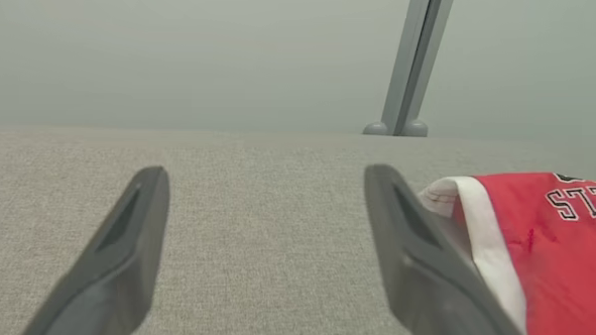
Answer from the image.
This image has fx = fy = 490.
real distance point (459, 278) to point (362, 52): 680 mm.
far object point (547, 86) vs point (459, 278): Point (547, 86).
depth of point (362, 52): 726 mm.
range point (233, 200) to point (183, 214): 39 mm.
